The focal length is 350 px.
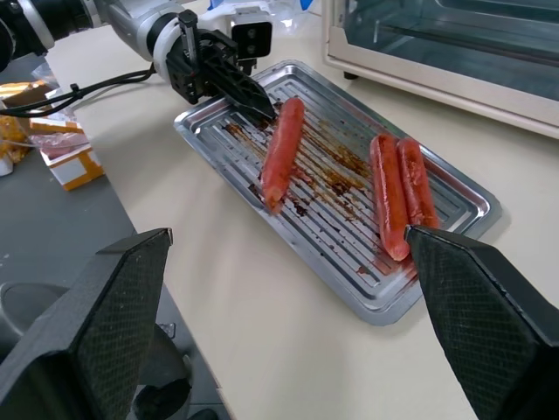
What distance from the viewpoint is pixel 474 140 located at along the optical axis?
309 millimetres

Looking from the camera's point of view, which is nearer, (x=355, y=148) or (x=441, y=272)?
(x=441, y=272)

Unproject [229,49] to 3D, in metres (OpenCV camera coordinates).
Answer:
(-0.041, -0.143, 0.307)

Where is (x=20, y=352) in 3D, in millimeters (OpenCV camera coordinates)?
(-42, 24, 56)

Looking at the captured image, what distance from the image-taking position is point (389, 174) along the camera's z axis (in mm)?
257

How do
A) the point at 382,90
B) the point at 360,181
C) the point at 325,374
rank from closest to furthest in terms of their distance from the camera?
the point at 325,374, the point at 360,181, the point at 382,90

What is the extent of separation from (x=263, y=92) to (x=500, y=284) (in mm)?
268

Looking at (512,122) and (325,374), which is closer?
(325,374)

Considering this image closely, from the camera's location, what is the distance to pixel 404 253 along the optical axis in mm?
221

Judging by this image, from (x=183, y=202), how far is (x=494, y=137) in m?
0.283

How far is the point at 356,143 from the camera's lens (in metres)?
0.307

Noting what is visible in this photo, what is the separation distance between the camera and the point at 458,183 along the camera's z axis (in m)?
0.264

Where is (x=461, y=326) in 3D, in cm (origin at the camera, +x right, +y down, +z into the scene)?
(4.1, 2.6, 7.6)

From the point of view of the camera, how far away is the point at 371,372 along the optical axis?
186mm

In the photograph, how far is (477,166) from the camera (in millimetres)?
284

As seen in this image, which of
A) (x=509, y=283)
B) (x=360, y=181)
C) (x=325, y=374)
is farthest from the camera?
(x=360, y=181)

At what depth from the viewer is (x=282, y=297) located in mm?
226

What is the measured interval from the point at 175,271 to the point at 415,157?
0.201 meters

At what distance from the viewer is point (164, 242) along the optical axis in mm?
101

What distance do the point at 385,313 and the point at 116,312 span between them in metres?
0.172

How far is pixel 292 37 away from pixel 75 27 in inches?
11.54

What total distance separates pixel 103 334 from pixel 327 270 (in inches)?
7.16

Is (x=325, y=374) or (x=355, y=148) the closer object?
(x=325, y=374)
